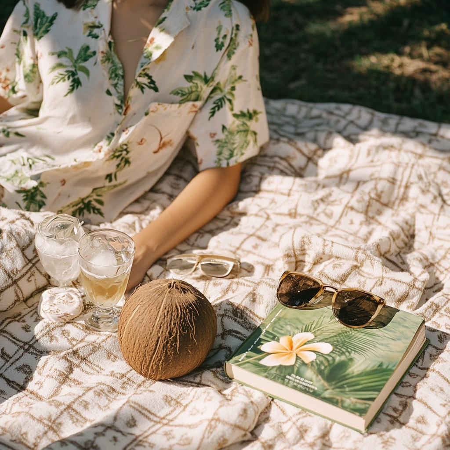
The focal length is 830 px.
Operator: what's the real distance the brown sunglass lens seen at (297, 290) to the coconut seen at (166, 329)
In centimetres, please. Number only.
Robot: 21.1
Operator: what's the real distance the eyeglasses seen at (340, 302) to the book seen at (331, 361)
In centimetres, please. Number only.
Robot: 10.1
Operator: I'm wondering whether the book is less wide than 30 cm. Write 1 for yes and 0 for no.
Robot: 1
